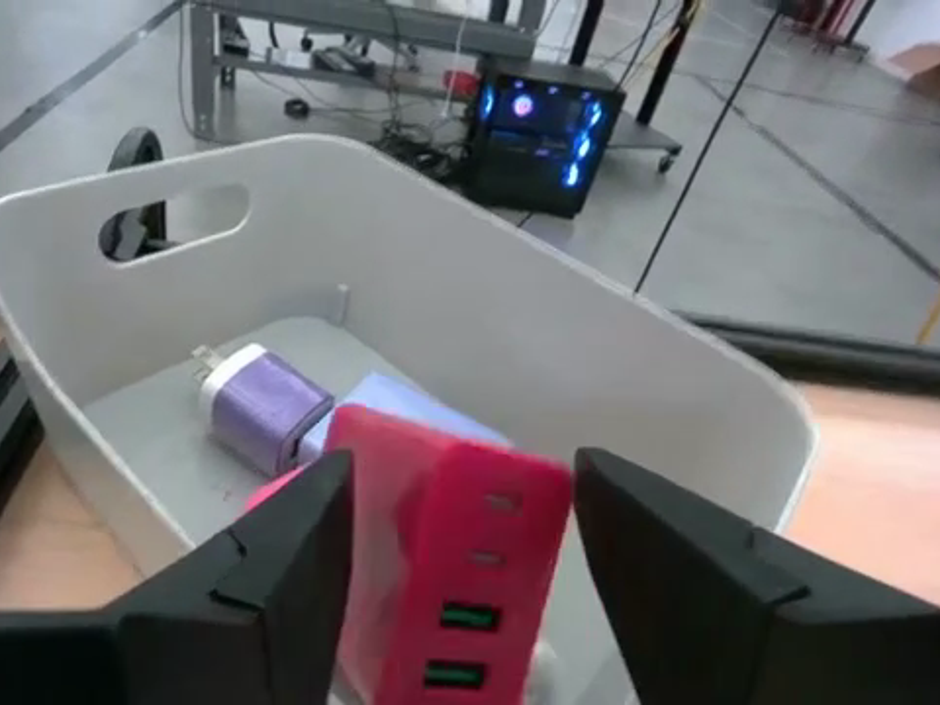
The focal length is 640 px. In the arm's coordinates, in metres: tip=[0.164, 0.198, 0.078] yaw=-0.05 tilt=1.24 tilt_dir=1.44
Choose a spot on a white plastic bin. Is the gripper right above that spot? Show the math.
White plastic bin: pixel (631, 373)
Going straight down, the gripper lands at: (357, 697)
Error right in the image ≈ 0.070 m
Error up in the image ≈ 0.078 m
Image right, in the arm's axes = (cos(yaw), sin(yaw)) = (cos(-0.05), sin(-0.05)) = (0.999, -0.050)
Image up, in the arm's axes = (-sin(yaw), cos(yaw)) = (0.050, 0.999)
Move = error right · image right + error up · image up = 0.070 · (0.999, -0.050) + 0.078 · (0.050, 0.999) = (0.074, 0.074) m
New position = tip + move = (0.164, 0.198) + (0.074, 0.074) = (0.238, 0.272) m
Distance to move = √(0.074² + 0.074²) = 0.105 m
Lined up (within 0.02 m)? 0.105 ≥ 0.02, so no
